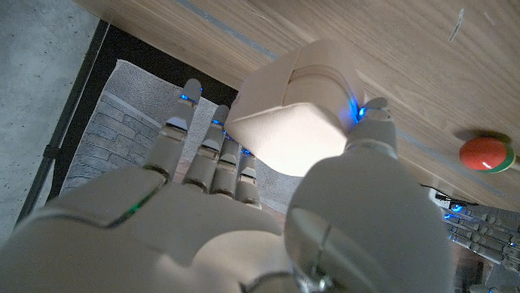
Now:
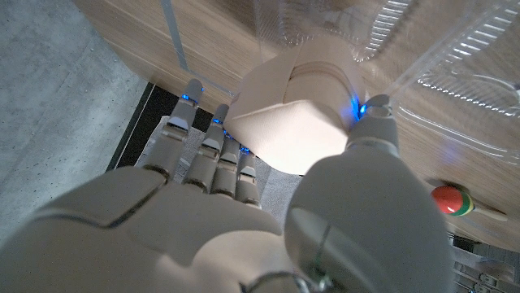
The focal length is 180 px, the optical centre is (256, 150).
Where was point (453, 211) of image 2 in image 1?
[490, 167]
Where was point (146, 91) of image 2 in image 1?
[98, 32]
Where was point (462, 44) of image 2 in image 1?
out of view
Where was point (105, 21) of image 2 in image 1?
out of view
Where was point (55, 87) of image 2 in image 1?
out of view
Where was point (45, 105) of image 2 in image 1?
out of view
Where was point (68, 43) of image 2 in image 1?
out of view
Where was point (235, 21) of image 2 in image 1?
out of view
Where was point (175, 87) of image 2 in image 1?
[134, 23]
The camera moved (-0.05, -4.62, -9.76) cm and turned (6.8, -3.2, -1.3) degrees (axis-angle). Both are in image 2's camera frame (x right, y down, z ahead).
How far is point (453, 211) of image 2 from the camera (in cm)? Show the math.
In image 1: (490, 167)
Lens distortion: small, but non-square pixels can throw off triangulation
Depth ≈ 36.8 cm
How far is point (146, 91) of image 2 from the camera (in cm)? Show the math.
In image 1: (98, 32)
Lens distortion: small, but non-square pixels can throw off triangulation
Depth ≈ 62.7 cm
